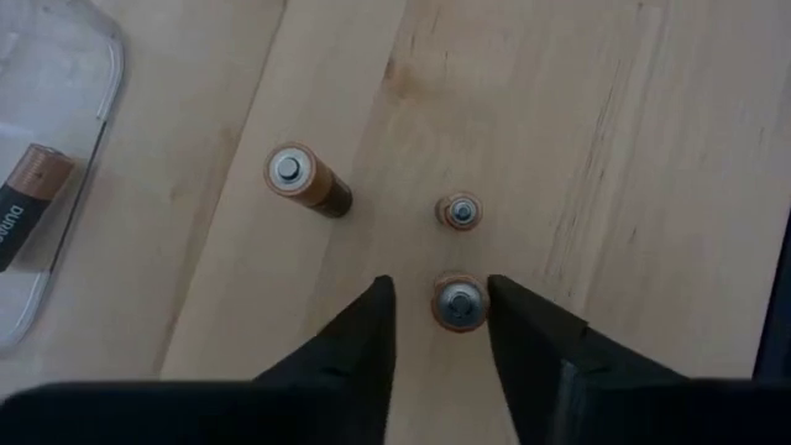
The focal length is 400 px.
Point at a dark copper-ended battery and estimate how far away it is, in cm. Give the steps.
Location: (298, 174)
Edges: (292, 199), (325, 165)
Size in pixels = sqrt((325 - 292)^2 + (199 - 165)^2) = 47 px
Actual size: about 1.2 cm
Depth = focal length * actual size / size in pixels = 400 * 1.2 / 47 = 10.2 cm
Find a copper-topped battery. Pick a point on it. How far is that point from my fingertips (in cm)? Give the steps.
Where the fingertips would meet: at (435, 296), depth: about 11.0 cm
Copper-topped battery: at (45, 166), depth: about 14.5 cm
Forward = object depth - fingertip depth = 14.5 - 11.0 = 3.5 cm
Right of the fingertips: about -13.9 cm
Down from the fingertips: about -4.1 cm
Distance = sqrt(forward^2 + right^2 + down^2) = sqrt(3.5^2 + (-13.9)^2 + (-4.1)^2) = 14.9 cm
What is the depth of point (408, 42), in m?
0.15
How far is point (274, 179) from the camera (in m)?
0.10
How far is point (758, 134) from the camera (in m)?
0.14
